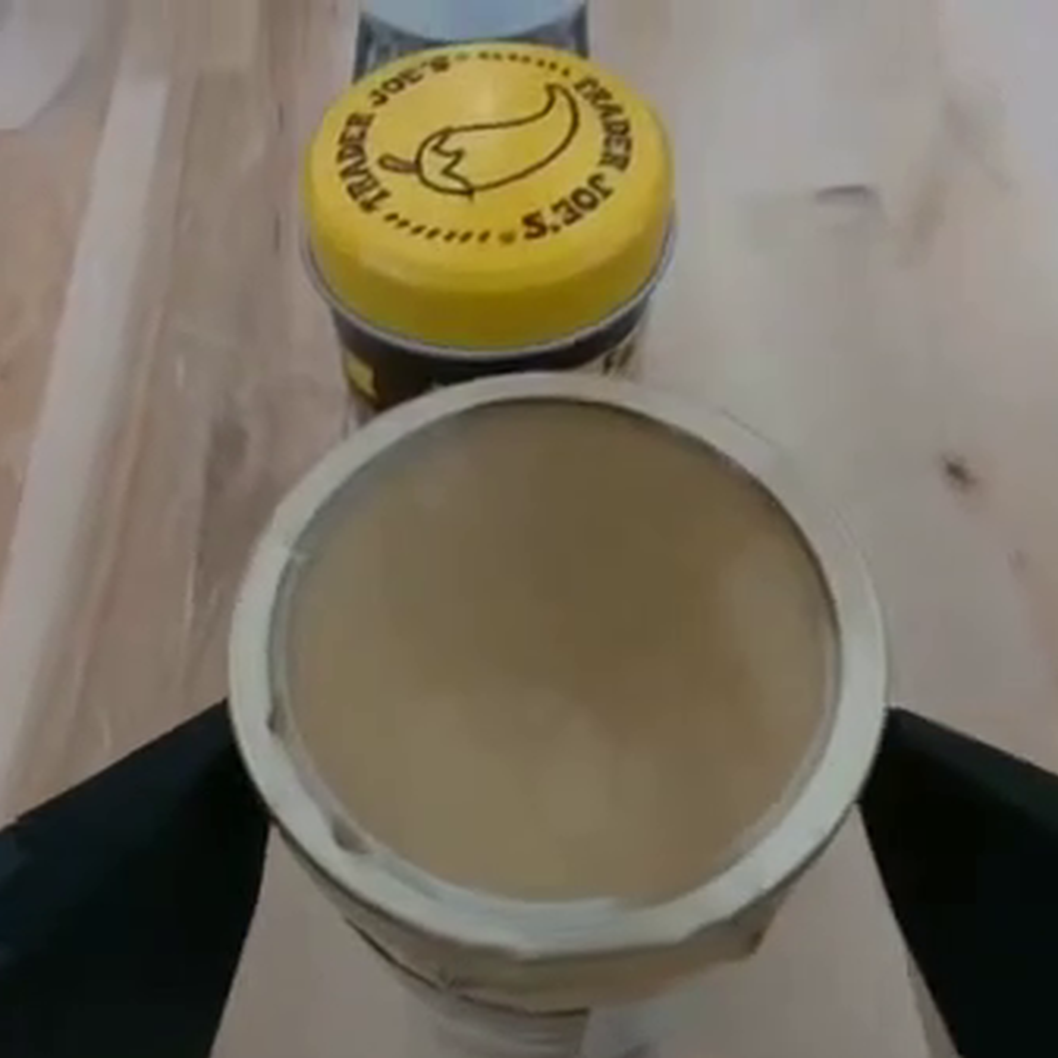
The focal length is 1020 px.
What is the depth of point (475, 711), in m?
0.119
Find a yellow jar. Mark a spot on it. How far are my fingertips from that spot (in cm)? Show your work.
Where the fingertips would meet: at (577, 744), depth ≈ 10.9 cm
Yellow jar: at (481, 193), depth ≈ 12.5 cm
Ahead = object depth - fingertip depth = 12.5 - 10.9 = 1.6 cm
Right of the fingertips ≈ -1.0 cm
Down from the fingertips ≈ -6.5 cm
Distance = √(ahead² + right² + down²) = √(1.6² + (-1.0)² + (-6.5)²) = 6.8 cm
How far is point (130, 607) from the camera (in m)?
0.224
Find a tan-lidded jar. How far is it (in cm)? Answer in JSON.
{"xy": [554, 676], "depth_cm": 12.0}
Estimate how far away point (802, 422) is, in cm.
24.1
